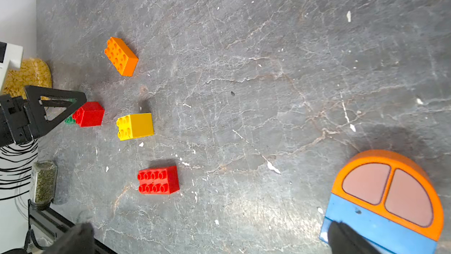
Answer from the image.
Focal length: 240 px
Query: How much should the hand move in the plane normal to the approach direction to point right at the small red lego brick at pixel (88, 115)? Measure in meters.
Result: You'd move 0.225m to the left and 0.132m down.
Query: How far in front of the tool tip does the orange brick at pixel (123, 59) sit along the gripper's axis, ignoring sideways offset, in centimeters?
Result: 29.9cm from the fingertips.
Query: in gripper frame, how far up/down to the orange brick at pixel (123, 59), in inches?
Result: The gripper's vertical error to the orange brick at pixel (123, 59), expressed in its own frame, is 1.2in down.
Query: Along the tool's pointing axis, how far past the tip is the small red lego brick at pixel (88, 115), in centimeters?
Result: Roughly 31.1cm.
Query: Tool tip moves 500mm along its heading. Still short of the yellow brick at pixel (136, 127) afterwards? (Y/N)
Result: N
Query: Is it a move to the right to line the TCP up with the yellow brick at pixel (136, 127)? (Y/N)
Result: N
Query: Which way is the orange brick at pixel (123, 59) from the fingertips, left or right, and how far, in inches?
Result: Looks like 5.5in to the left.
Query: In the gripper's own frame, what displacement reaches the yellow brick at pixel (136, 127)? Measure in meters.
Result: It's 0.111m to the left, 0.103m down and 0.230m forward.
